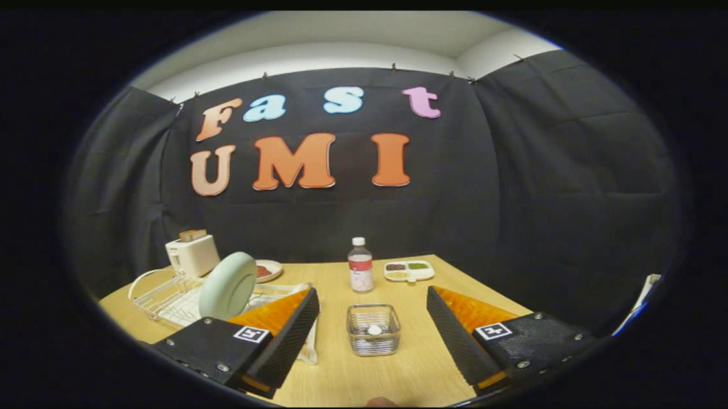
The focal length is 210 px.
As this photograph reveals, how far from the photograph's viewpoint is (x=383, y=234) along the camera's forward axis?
2.675 feet

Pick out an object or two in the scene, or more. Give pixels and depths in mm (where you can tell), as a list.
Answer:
- white divided tray [408, 271]: 613 mm
- toaster [192, 253]: 512 mm
- small dish [268, 269]: 652 mm
- white wire dish rack [162, 298]
- wooden table [412, 378]

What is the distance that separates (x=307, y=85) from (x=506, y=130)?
38.01 inches

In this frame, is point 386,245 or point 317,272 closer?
point 317,272

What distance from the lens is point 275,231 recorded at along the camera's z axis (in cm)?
79.9

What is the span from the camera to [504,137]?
2.624ft

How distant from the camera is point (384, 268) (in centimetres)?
69.7

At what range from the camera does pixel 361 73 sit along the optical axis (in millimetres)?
852

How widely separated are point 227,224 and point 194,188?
29.3 cm

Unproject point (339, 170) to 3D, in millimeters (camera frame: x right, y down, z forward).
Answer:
(-97, -155, 817)

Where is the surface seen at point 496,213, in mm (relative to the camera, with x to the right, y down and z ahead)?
(605, 38, 837)

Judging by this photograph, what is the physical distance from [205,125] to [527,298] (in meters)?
1.831

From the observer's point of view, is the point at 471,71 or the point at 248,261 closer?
the point at 248,261

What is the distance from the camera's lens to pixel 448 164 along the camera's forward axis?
841mm

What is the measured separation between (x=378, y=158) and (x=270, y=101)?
60.8cm

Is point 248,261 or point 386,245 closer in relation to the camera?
point 248,261

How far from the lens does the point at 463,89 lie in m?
0.872

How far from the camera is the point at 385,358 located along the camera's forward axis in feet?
0.792
